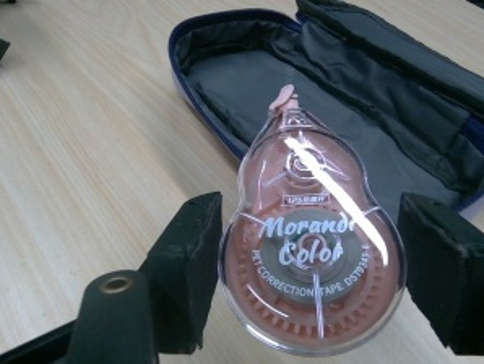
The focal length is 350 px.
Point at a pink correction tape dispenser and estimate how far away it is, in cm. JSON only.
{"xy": [314, 270], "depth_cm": 8.4}
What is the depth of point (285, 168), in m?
0.10
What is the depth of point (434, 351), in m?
0.17
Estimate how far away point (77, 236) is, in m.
0.19
